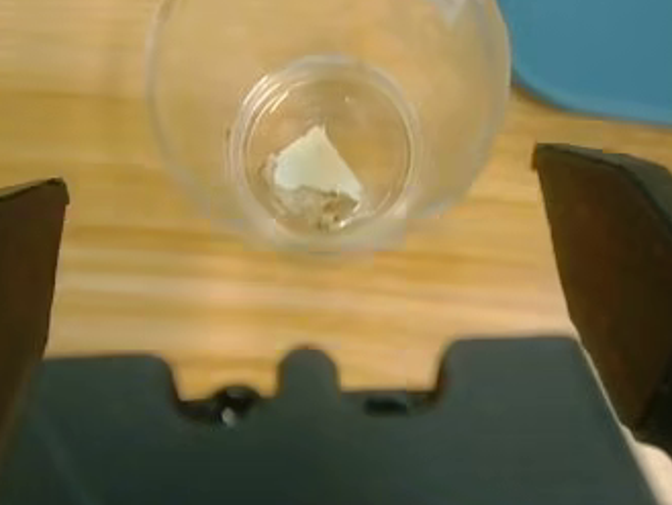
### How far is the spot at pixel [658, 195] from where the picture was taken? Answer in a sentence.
The spot at pixel [658, 195] sits 8.9cm from the camera.

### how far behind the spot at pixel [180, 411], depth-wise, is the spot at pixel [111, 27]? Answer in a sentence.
Along the optical axis, the spot at pixel [111, 27] is offset behind the spot at pixel [180, 411] by 14.7cm.

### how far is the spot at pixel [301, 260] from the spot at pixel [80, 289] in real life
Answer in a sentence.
The 3D distance between the spot at pixel [80, 289] and the spot at pixel [301, 260] comes to 7.4cm.

